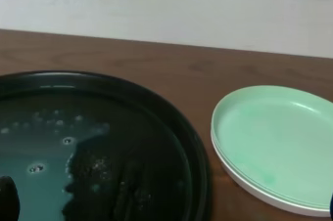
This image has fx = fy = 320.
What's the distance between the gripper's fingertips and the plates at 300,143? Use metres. 0.321 m
